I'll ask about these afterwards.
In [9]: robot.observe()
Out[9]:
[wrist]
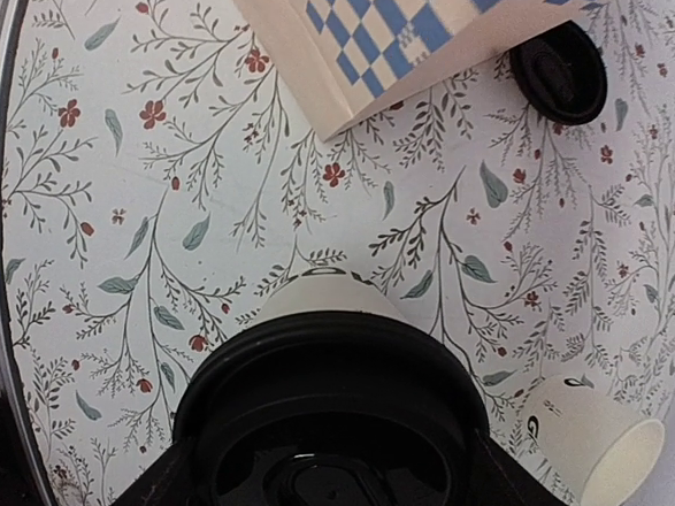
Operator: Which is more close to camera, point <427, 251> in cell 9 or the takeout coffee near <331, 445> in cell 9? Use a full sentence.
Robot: Comparing point <427, 251> in cell 9 with the takeout coffee near <331, 445> in cell 9, the nearer to the camera is the takeout coffee near <331, 445> in cell 9.
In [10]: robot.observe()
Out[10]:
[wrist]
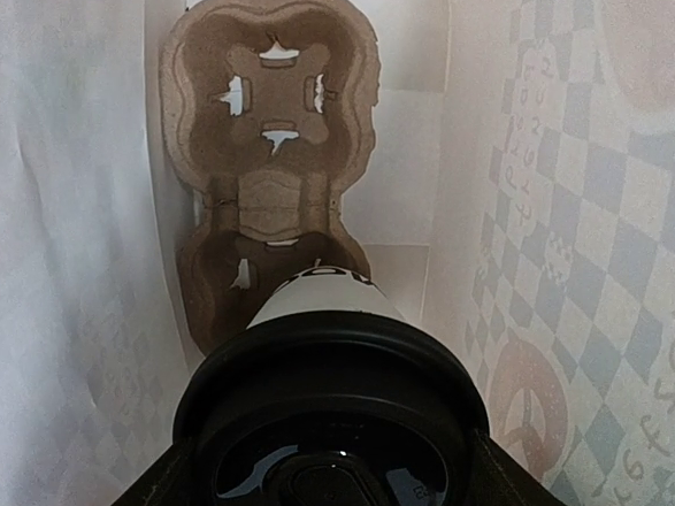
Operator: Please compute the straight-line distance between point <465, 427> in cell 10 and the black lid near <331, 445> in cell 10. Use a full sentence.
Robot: Going straight from point <465, 427> in cell 10 to the black lid near <331, 445> in cell 10 covers 3.7 centimeters.
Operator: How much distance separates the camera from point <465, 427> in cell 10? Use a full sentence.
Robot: The photo places point <465, 427> in cell 10 at a depth of 8.9 centimeters.
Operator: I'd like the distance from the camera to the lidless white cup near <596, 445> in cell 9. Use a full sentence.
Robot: From the lens, the lidless white cup near <596, 445> in cell 9 is about 20.5 centimeters away.
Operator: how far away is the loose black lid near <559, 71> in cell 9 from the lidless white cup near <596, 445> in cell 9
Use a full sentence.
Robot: From the lidless white cup near <596, 445> in cell 9 to the loose black lid near <559, 71> in cell 9 it is 27.4 centimeters.
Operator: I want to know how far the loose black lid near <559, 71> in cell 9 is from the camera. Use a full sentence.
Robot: Measured from the camera, the loose black lid near <559, 71> in cell 9 is 24.9 centimeters away.
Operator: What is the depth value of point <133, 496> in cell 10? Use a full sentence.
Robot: The distance from the camera to point <133, 496> in cell 10 is 6.1 centimeters.
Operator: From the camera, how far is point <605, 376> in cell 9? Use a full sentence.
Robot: Measured from the camera, point <605, 376> in cell 9 is 31.7 centimeters away.
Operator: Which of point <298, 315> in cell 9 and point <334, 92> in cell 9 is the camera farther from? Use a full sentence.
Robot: Depth comparison of point <298, 315> in cell 9 and point <334, 92> in cell 9: the farther is point <334, 92> in cell 9.
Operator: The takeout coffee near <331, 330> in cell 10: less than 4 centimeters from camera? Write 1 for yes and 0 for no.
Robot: 0
